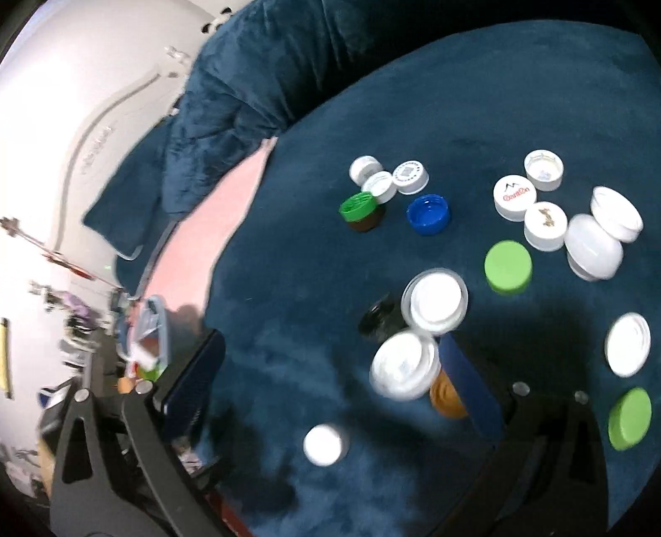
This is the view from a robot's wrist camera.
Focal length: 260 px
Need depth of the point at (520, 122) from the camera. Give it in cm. It's about 13.3 cm away.
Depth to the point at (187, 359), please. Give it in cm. It's roughly 8.2 cm from the lens.
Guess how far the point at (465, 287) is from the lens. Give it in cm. Looks like 12.6 cm.
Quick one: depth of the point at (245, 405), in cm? 21.1 cm, roughly.
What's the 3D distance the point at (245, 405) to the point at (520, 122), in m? approx 0.342 m
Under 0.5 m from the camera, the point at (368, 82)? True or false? True.
